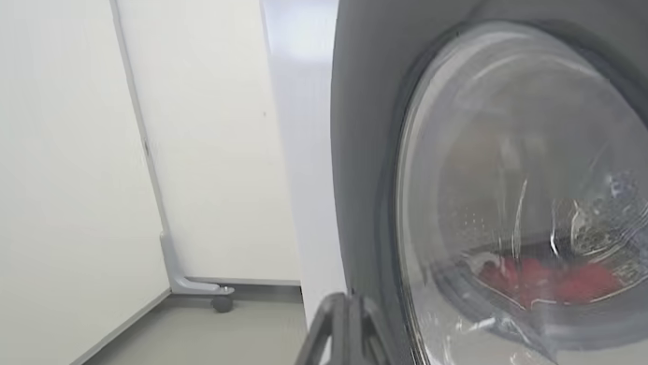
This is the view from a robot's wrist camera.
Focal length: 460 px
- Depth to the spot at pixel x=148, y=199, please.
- approx. 1.163 m
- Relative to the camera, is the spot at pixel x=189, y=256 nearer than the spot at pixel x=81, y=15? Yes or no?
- no
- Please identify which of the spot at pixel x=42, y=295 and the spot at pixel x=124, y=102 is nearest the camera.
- the spot at pixel x=42, y=295
